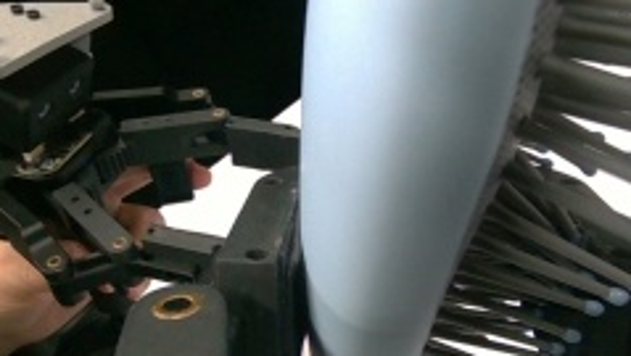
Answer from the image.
Point (x=117, y=238) sits 22 cm from the camera.
The camera sees point (x=162, y=352) at a depth of 7 cm.
Looking through the camera, point (x=196, y=61) is about 116 cm away.
The depth of point (x=83, y=330) exceeds that of point (x=128, y=106) by 5 cm.
